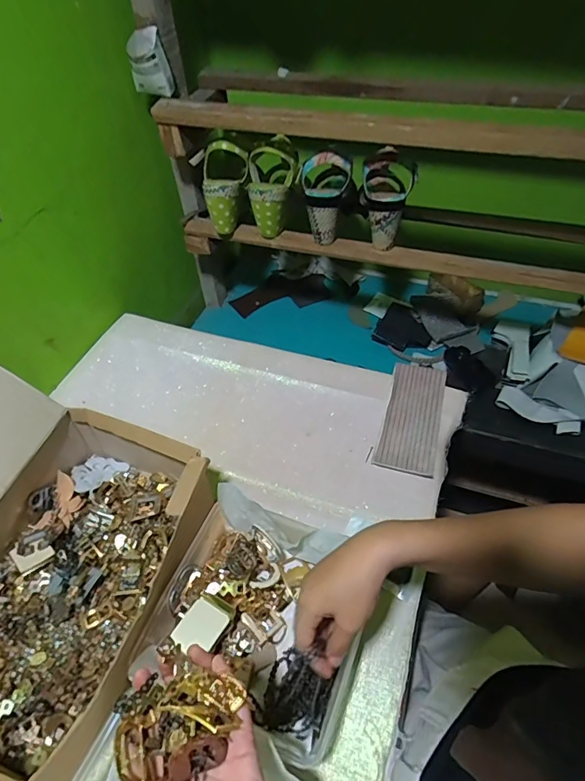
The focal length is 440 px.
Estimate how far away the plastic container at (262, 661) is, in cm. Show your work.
Opposite edges: (220, 486), (318, 780)
Actual size ≈ 32.8 cm
Size in the image = √((318 − 220)² + (780 − 486)²) = 310 px
Depth = focal length × actual size / size in the image = 440 × 32.8 / 310 = 46.6 cm
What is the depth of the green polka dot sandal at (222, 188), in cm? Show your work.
Opposite edges: (227, 139), (220, 237)
Actual size ≈ 16.6 cm
Size in the image = √((227 − 220)² + (237 − 139)²) = 98 px
Depth = focal length × actual size / size in the image = 440 × 16.6 / 98 = 74.5 cm
